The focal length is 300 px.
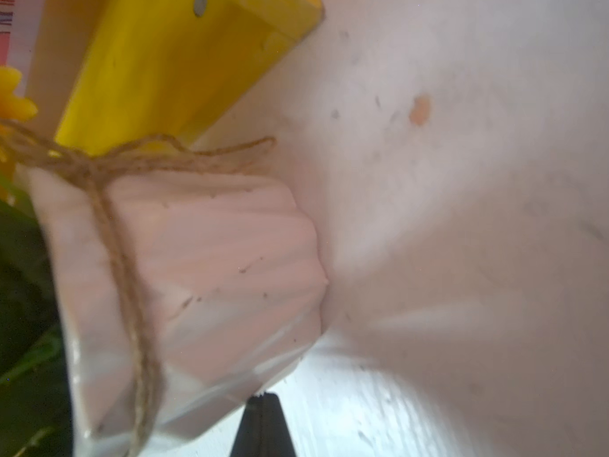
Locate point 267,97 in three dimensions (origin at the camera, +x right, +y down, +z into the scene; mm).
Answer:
(-15, -48, 118)

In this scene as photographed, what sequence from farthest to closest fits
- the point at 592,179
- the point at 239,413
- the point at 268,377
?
1. the point at 239,413
2. the point at 268,377
3. the point at 592,179

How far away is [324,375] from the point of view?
0.12m

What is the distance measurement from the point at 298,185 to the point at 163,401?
0.08 meters

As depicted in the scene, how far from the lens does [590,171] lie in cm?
7.0

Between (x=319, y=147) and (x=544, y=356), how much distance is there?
81mm

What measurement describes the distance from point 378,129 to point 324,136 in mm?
19

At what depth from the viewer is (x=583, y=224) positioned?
0.07m

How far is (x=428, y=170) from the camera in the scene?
0.09m

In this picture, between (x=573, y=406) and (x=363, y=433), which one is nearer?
(x=573, y=406)

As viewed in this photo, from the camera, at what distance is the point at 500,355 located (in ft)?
0.27

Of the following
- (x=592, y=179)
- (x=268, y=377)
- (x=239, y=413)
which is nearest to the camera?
(x=592, y=179)

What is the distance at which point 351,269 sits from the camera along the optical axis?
10.5 centimetres

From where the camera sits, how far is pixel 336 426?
0.375ft

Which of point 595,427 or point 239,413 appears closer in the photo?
point 595,427

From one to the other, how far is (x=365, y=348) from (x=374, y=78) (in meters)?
0.08

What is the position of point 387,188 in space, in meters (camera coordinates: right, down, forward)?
(0.024, -0.011, 0.094)

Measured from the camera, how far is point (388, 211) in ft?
0.31

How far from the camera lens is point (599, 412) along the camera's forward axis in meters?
0.07

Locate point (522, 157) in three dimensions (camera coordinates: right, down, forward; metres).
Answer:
(0.049, -0.015, 0.076)

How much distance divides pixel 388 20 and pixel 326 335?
9.7 centimetres

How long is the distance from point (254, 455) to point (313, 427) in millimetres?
64

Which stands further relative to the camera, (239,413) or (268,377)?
(239,413)
